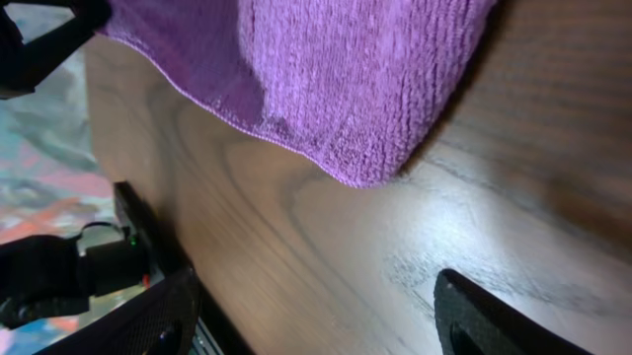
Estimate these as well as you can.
In the approach direction, what's the distance between the fingertips and the purple cloth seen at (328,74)? Report lengths in millimeters. A rough figure will do. Answer in JSON.
=> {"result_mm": 106}
Before approaching the purple cloth, how far must I move horizontally and vertically to be lined up? Report lengths in millimeters. A rough figure will do. Answer in JSON. Positive means right and up.
=> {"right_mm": 8, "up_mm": 50}
